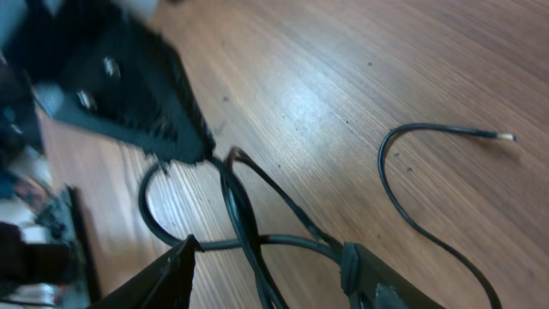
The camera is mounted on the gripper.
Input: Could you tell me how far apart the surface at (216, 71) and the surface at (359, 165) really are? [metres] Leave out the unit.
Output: 0.299
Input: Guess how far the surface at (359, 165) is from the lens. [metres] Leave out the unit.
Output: 0.347
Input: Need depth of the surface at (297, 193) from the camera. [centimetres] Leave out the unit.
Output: 36.6
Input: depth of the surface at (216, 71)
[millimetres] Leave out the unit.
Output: 492
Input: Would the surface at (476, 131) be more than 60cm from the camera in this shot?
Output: No
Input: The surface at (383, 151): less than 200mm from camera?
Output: No
